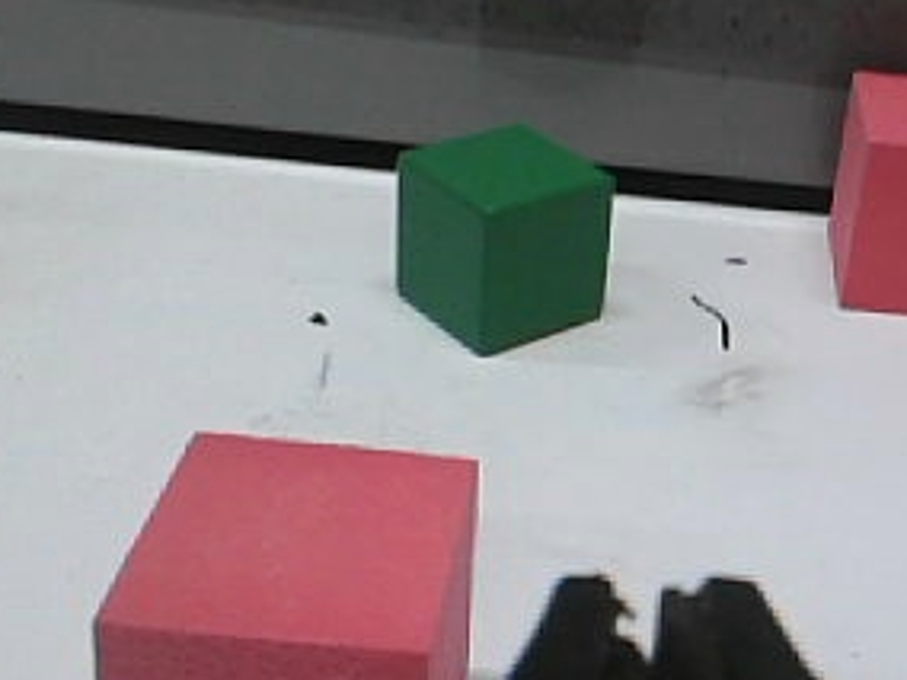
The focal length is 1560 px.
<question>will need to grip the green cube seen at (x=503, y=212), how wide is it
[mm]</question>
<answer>Around 63 millimetres, I'd say.</answer>
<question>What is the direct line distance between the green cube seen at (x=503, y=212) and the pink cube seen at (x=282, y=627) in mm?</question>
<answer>197 millimetres</answer>
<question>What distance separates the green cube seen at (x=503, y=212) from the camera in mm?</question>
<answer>Roughly 450 millimetres.</answer>
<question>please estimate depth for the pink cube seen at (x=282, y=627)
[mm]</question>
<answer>Estimated at 274 millimetres.</answer>
